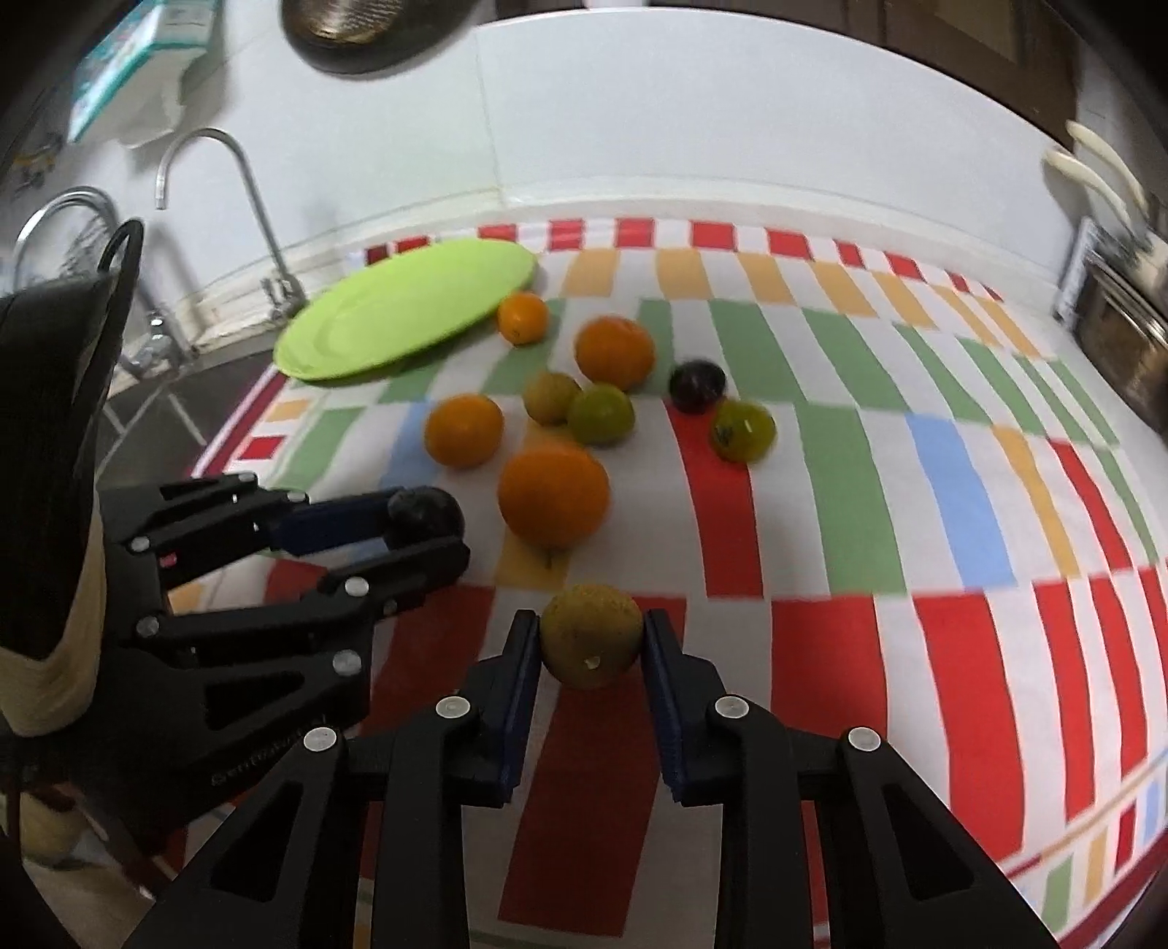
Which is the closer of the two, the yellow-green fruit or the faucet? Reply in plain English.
The yellow-green fruit.
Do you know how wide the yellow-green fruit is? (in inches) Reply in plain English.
I'd say 1.0 inches.
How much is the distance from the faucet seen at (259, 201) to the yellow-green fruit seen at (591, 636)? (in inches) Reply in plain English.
It's about 18.9 inches.
